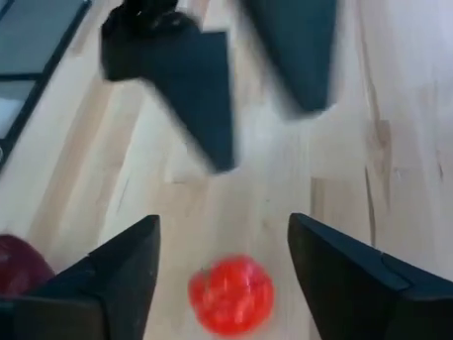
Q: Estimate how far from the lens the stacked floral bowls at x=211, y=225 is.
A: I don't see any stacked floral bowls in this image.
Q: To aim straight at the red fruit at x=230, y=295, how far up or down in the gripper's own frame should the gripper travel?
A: down by 3.0 inches
